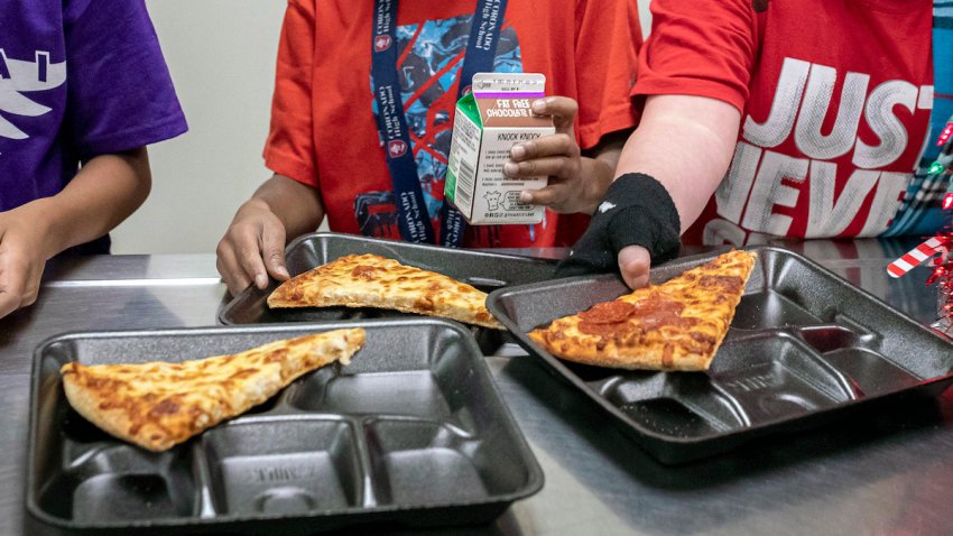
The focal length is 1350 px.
The estimated length of the chocolate milk carton near (492, 147) is 10 centimetres.
The span of the chocolate milk carton near (492, 147) from edge to edge is 7 centimetres.
The nearer to the camera, of the cheese pizza slice near (196, 387) and the black lunch tray near (404, 253), is the cheese pizza slice.
The chocolate milk carton near (492, 147) is at a depth of 90 centimetres.
